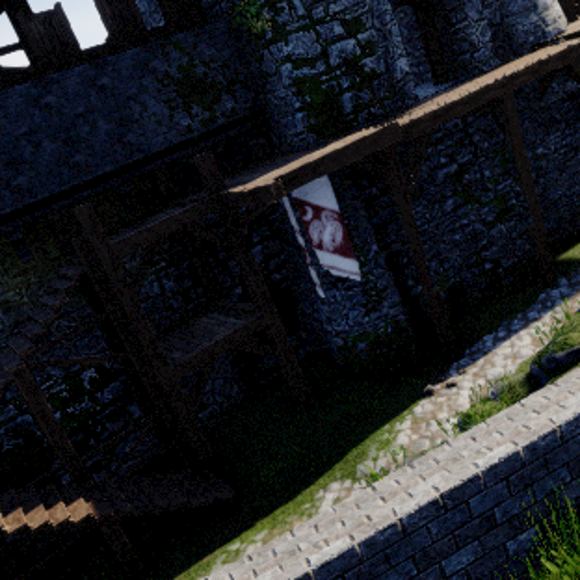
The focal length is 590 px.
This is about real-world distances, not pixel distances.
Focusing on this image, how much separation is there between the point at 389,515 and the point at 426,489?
0.37 metres

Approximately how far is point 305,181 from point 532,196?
7170 mm

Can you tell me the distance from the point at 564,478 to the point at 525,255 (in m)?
15.1

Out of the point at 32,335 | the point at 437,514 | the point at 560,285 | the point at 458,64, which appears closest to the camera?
the point at 437,514

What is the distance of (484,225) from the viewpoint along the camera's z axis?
18162 millimetres

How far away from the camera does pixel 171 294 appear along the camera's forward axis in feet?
56.1

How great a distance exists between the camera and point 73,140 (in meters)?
15.0

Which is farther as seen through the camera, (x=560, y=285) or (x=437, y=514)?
(x=560, y=285)

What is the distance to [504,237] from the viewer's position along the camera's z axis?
1843 centimetres

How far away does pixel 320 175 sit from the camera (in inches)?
513

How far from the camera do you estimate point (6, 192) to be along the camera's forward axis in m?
14.2

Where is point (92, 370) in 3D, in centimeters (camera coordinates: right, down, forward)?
(-539, 223, 1600)

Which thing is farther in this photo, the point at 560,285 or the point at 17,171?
the point at 560,285

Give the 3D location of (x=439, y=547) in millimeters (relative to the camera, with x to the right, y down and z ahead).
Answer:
(1163, 2013, 4580)

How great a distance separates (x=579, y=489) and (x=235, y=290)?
13965mm

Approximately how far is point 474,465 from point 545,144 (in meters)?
17.3

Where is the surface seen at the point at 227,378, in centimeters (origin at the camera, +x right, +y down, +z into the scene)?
(-193, 276, 1823)

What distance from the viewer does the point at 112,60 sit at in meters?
15.4

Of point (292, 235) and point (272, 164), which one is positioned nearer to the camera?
point (272, 164)

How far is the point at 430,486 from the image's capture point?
461 cm

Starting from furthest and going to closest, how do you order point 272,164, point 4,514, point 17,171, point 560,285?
point 560,285 > point 272,164 > point 17,171 > point 4,514

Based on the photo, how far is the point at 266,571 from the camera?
437 centimetres

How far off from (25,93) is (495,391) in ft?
41.2
